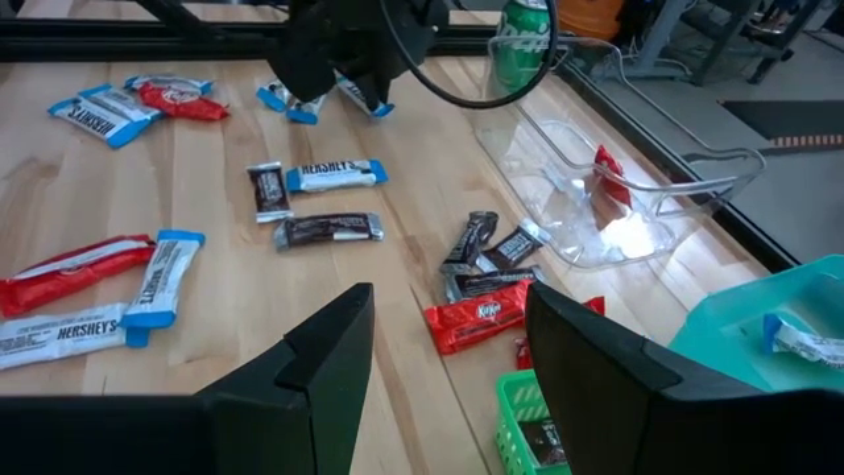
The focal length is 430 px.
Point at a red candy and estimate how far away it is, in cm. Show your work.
Position in the image: (180, 103)
Opposite edges: (139, 94), (227, 114)
Size in the image = sqrt((227 - 139)^2 + (114 - 94)^2) = 90 px
Real size: about 9.1 cm
Depth = focal length * real size / size in the image = 430 * 9.1 / 90 = 43.5 cm
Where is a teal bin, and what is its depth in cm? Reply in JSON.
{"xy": [798, 294], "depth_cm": 38.0}
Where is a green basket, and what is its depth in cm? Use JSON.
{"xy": [520, 393], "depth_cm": 25.4}
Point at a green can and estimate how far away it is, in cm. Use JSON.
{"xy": [525, 21], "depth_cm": 51.1}
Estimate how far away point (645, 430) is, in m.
0.061
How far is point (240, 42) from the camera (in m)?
0.550
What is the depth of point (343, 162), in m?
0.421
